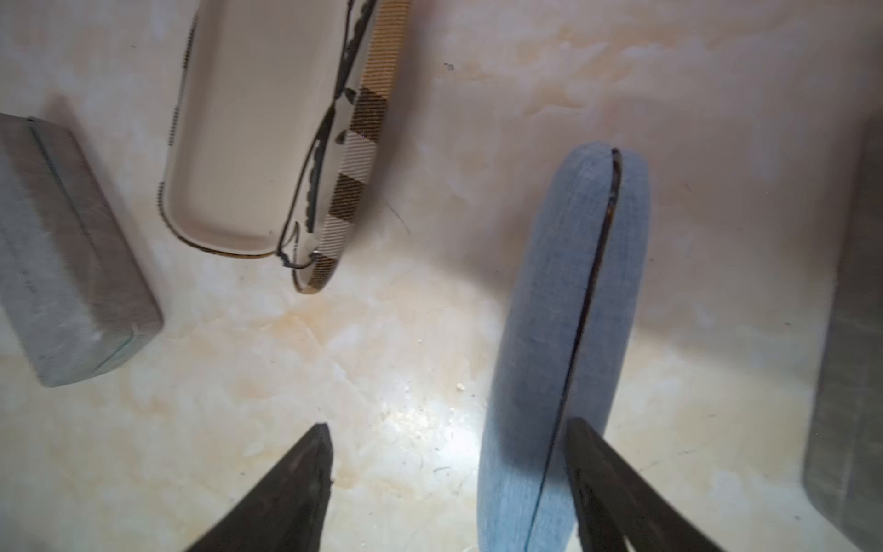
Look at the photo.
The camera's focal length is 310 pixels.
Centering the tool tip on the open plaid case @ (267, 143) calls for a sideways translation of 99 mm to the left.
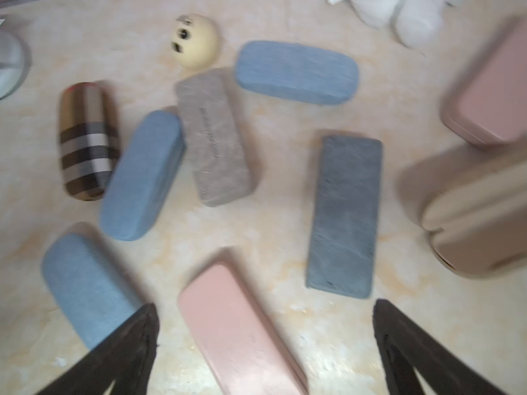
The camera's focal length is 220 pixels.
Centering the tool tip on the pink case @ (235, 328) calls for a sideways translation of 29 mm to the left.
